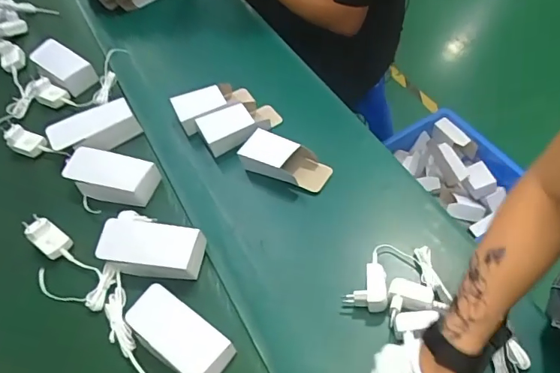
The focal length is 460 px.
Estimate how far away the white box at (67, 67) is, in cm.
95.3
